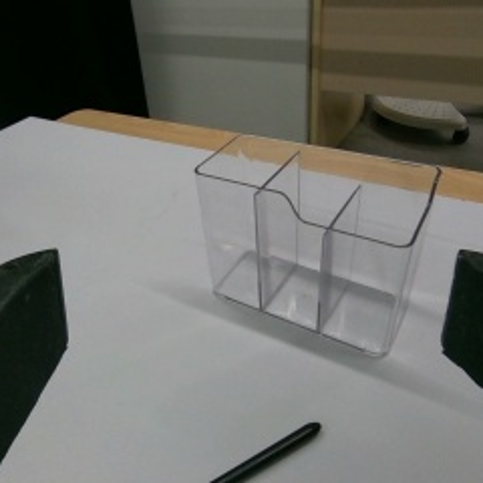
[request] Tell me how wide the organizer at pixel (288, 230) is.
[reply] Looks like 126mm.
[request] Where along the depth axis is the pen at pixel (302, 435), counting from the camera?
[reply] 226mm.
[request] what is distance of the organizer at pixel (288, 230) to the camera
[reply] About 245mm from the camera.
